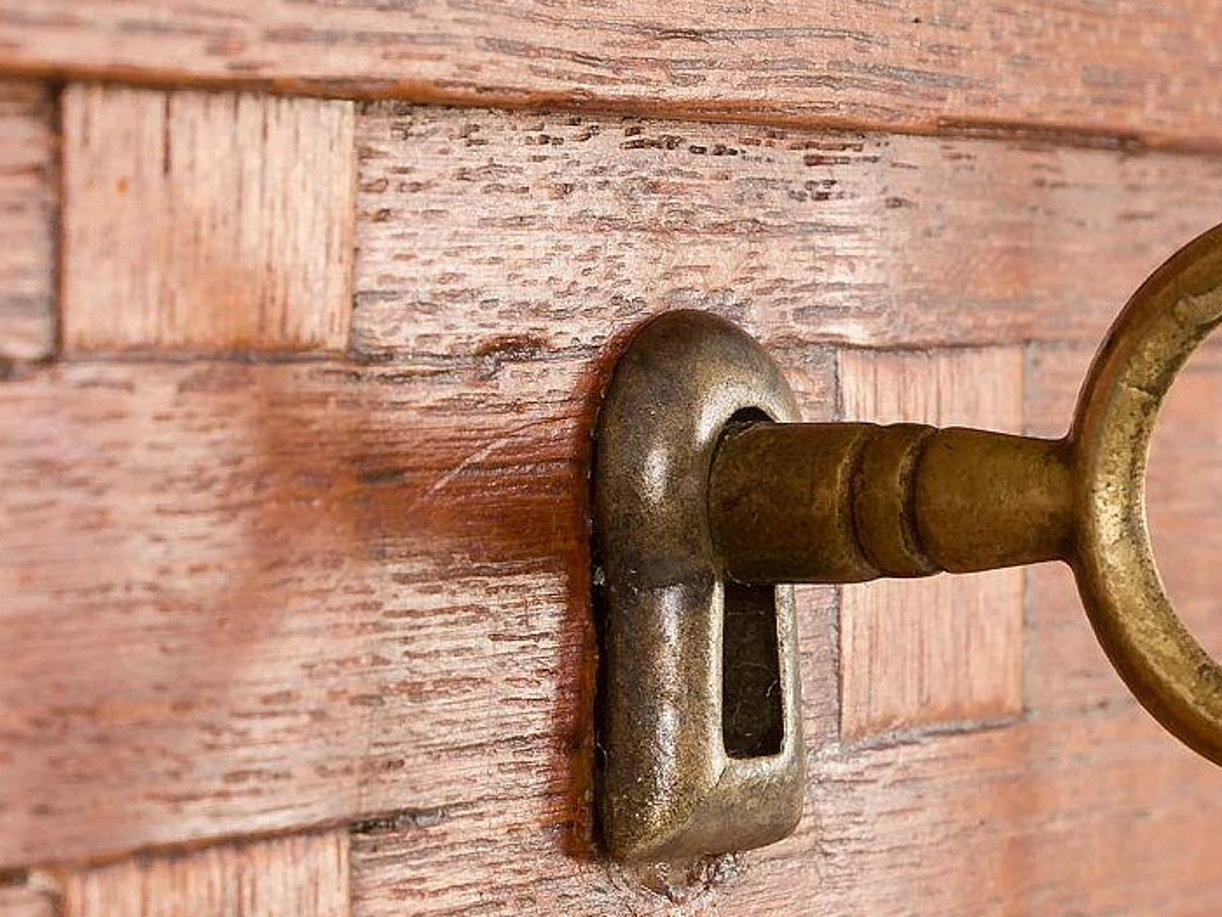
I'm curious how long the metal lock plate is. 2.7cm
